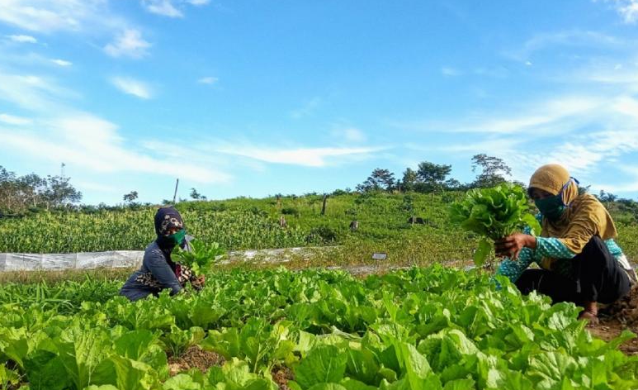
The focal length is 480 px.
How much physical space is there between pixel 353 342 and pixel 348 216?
24638 mm

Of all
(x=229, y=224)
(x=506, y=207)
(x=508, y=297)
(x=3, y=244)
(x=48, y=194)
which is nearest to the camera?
(x=508, y=297)

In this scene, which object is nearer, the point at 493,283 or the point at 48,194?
the point at 493,283

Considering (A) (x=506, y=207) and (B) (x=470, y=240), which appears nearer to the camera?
(A) (x=506, y=207)

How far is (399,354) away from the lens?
123 centimetres

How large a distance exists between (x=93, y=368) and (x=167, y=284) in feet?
12.2

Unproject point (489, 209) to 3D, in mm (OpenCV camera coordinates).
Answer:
(1172, 100, 3306)

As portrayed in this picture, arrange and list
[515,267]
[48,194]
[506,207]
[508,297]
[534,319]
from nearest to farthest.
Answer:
[534,319] < [508,297] < [506,207] < [515,267] < [48,194]

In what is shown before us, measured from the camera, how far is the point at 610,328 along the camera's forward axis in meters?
4.11

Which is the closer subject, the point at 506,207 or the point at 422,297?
the point at 422,297

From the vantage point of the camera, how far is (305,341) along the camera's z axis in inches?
74.2

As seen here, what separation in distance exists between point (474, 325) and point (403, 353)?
3.24 ft

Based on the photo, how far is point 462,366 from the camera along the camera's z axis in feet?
4.09

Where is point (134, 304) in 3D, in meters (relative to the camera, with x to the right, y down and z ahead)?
(-1.18, 0.70, 3.10)

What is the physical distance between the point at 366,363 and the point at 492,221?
2.22m

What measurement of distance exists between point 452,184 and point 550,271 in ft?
127

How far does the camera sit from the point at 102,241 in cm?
1933

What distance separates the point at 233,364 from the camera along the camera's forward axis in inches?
58.0

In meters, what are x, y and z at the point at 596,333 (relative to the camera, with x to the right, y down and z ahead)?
(2.14, 1.07, 3.71)

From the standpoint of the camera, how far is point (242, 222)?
24.0 m

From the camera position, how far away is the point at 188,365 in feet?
7.51

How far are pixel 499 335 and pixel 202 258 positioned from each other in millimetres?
3217

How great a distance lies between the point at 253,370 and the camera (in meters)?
1.85
